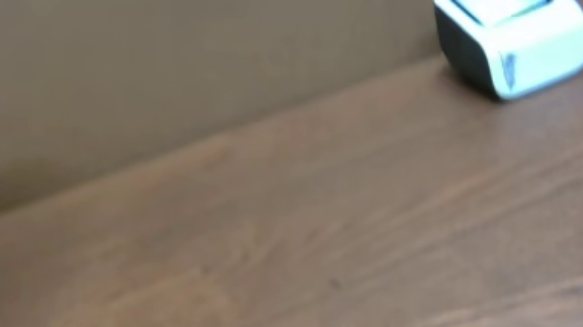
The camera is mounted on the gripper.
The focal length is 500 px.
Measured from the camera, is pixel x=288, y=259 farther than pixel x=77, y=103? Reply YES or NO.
NO.

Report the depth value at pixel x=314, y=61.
Pixel x=314, y=61 sits about 602 mm away.

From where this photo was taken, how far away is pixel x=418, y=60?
That's 614 mm.

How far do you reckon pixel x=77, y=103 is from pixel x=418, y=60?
Approximately 415 mm.

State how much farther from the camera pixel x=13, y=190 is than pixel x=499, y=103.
164 mm farther.

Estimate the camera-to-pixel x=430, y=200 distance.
About 381 mm.

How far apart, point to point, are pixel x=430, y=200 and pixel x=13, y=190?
About 542 mm, straight-line.

